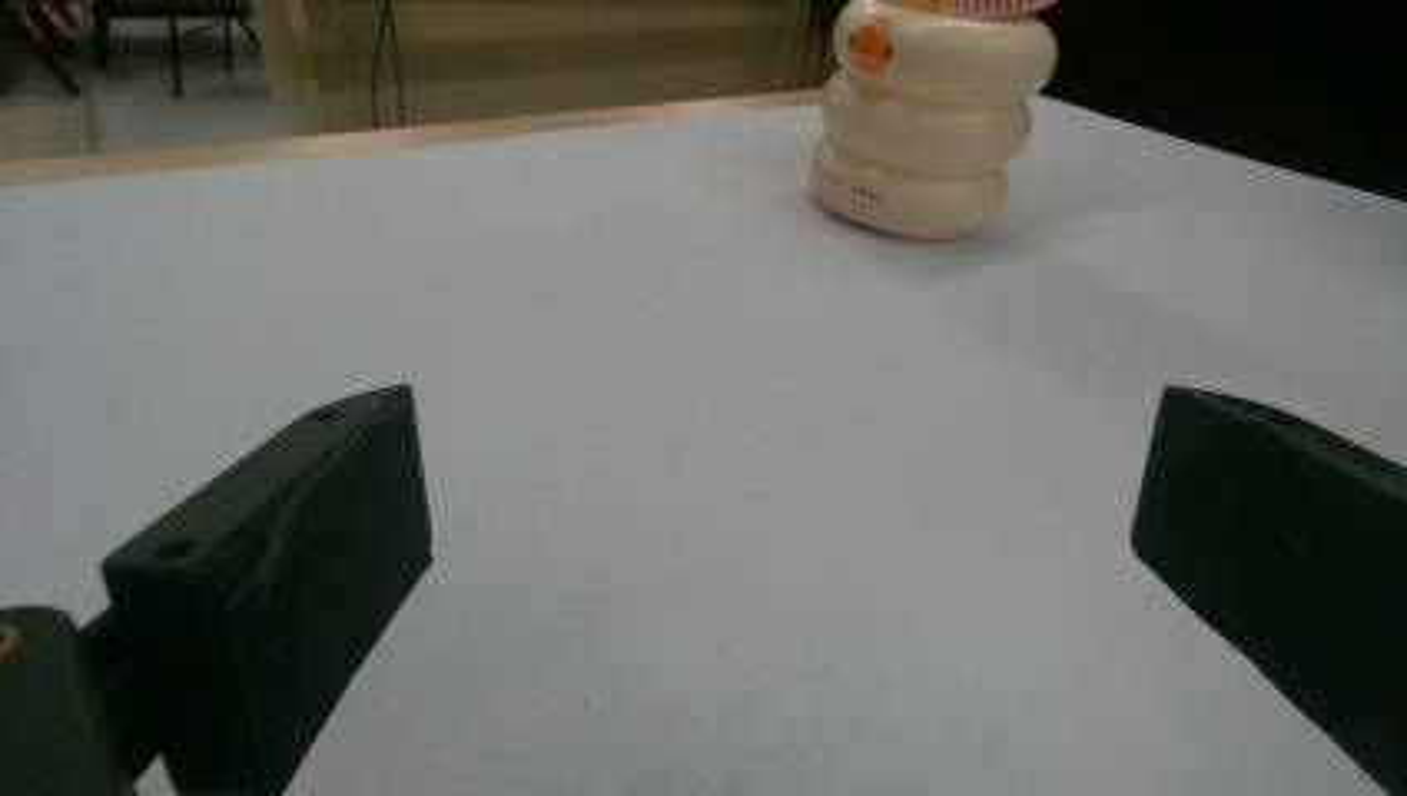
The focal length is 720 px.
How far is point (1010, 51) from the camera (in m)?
0.307
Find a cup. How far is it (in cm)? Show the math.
Pixel: (920, 134)
Opposite edges: (821, 96), (1026, 135)
Apparent size = √((1026 − 821)² + (135 − 96)²) = 209 px
True size ≈ 9.8 cm
Distance = focal length × true size ÷ apparent size = 720 × 9.8 ÷ 209 = 33.8 cm
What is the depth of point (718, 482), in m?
0.206
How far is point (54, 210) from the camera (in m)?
0.296
